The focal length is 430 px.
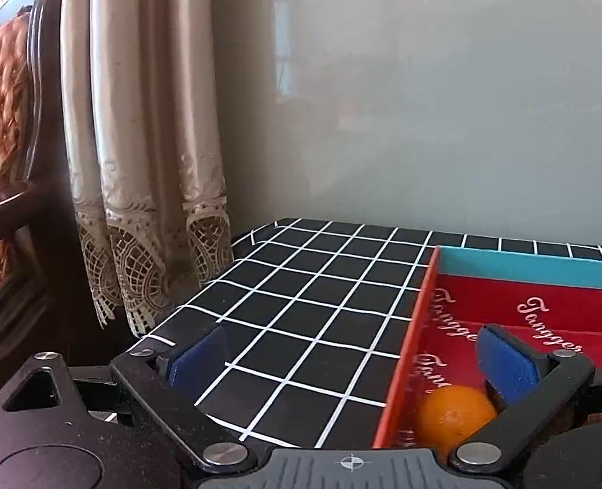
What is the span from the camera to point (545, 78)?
394mm

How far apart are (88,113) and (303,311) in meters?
0.365

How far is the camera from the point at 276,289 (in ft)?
1.199

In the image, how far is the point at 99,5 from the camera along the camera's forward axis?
0.408 meters

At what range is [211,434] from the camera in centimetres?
6.9

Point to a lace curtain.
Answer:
(151,115)

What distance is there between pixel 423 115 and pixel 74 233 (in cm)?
50.5

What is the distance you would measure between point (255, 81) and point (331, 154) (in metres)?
0.143

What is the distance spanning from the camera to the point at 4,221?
0.466 metres

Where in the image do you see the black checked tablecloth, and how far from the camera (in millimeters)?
[305,305], 340 millimeters

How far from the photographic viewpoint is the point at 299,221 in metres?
0.520

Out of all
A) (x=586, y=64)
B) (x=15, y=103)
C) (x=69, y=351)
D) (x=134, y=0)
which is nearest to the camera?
(x=586, y=64)

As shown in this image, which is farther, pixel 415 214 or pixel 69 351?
pixel 69 351

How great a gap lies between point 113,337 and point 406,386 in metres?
0.519

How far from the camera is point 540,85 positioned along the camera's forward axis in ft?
1.310

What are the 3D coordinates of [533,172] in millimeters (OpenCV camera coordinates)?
(263, -81, 436)

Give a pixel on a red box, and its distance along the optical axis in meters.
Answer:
(543, 271), 0.262 meters

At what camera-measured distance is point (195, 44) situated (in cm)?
47.5

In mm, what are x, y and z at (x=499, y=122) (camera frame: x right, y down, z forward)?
(222, -137, 434)

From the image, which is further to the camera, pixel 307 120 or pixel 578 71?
pixel 307 120
